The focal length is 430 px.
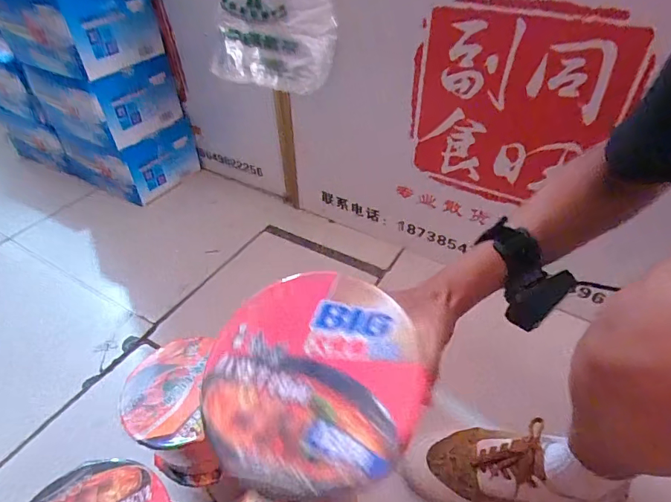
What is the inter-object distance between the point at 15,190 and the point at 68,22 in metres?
0.634

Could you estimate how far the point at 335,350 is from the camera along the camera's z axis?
0.282 m

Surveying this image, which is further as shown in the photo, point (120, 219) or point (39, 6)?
point (120, 219)

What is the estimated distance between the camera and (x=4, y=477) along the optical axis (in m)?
0.615

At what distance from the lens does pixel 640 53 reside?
1.765 feet

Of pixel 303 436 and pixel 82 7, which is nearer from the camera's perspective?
pixel 303 436

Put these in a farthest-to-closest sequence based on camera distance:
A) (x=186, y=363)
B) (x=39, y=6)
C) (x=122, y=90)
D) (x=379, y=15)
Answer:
1. (x=122, y=90)
2. (x=39, y=6)
3. (x=379, y=15)
4. (x=186, y=363)

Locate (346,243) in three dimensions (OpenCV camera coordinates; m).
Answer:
(0.025, -0.017, 1.007)

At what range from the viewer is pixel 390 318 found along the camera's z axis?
0.283 meters

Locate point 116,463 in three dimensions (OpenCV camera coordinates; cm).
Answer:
(-21.1, 20.5, 42.2)

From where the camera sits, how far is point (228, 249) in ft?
3.232

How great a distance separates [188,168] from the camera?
45.24 inches

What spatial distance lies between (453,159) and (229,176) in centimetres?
62.3

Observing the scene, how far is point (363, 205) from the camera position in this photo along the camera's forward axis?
93.9cm

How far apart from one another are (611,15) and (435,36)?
0.220 m

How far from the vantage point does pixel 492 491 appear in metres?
0.539

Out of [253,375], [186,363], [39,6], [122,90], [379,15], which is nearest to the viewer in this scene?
[253,375]

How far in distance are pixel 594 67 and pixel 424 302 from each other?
1.408 feet

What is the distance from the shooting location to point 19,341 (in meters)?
0.796

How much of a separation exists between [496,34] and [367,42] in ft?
0.727

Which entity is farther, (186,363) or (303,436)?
(186,363)

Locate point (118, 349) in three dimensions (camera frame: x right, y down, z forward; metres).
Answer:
(-0.386, 0.176, 0.776)

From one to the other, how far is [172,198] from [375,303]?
0.944 meters
